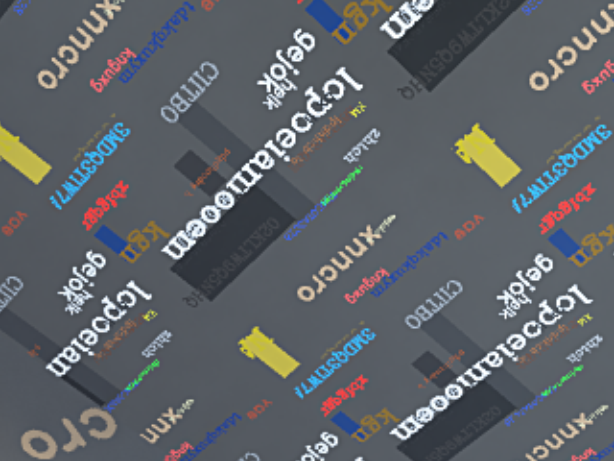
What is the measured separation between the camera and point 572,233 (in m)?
0.169

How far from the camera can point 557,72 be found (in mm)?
155

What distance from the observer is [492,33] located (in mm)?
154

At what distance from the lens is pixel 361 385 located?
192 mm

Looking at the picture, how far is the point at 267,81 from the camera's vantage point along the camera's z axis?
0.538ft

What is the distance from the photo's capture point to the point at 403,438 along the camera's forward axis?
0.197 meters

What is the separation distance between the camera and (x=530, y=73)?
0.156 m

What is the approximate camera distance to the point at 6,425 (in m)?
0.252

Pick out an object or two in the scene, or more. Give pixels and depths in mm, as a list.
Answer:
- book [377, 164]: 168 mm
